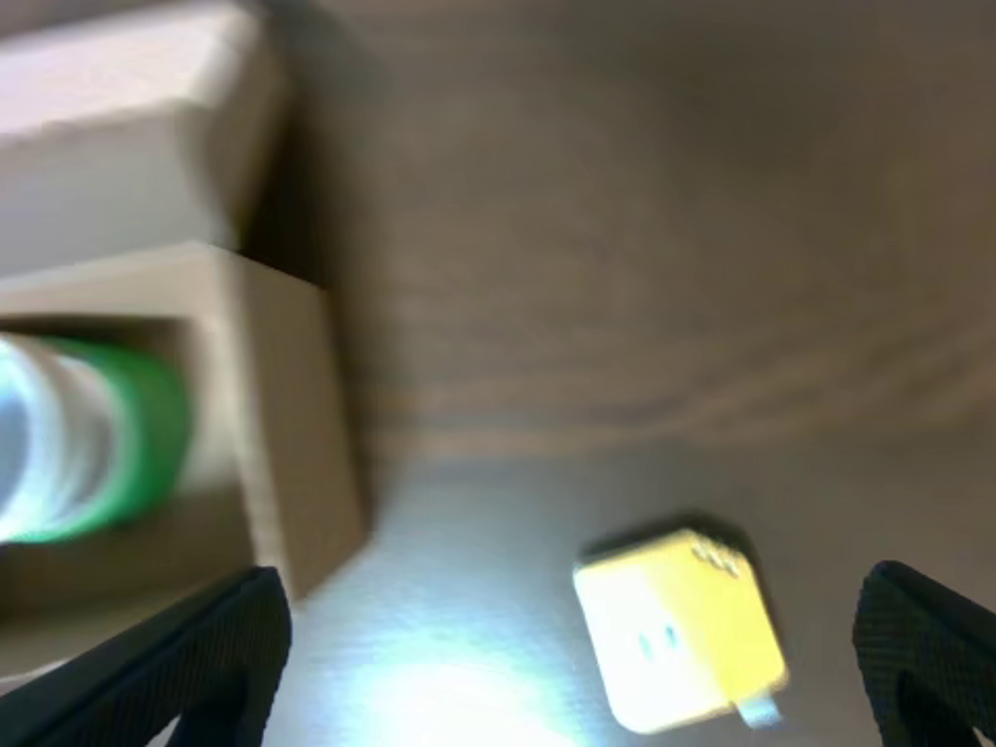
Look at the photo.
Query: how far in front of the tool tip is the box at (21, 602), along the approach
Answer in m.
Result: approximately 0.181m
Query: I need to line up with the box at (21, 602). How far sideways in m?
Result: left 0.274m
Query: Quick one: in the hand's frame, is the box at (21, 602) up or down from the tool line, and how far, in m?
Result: down 0.173m
